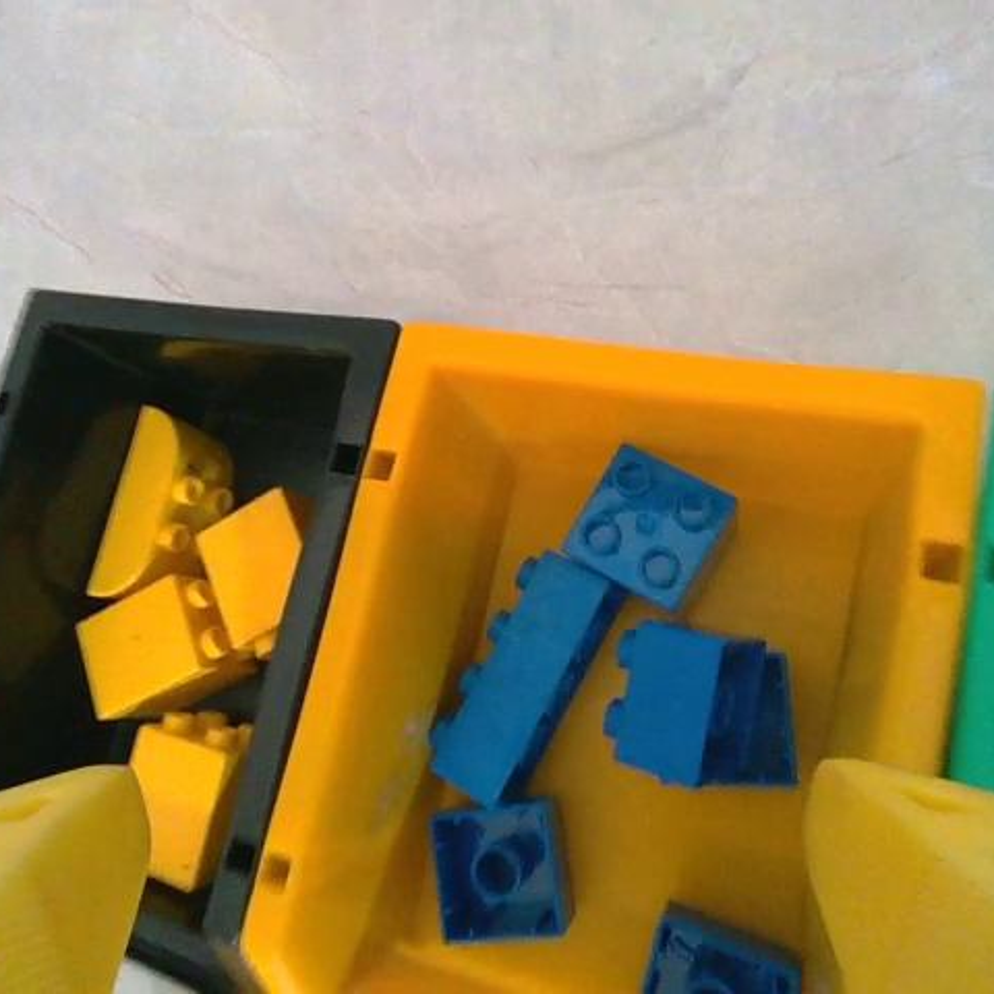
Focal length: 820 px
How much jaw opening does the blue lego seen at <651, 529> require? 1.3 inches
How much is the width of the small blue brick seen at <703, 719>? 1.2 inches
Could you work out the distance between the blue lego seen at <651, 529> and the small blue brick seen at <703, 719>? 1.9 inches
I'd like the distance from the camera to the yellow-orange bin. 6.9 inches
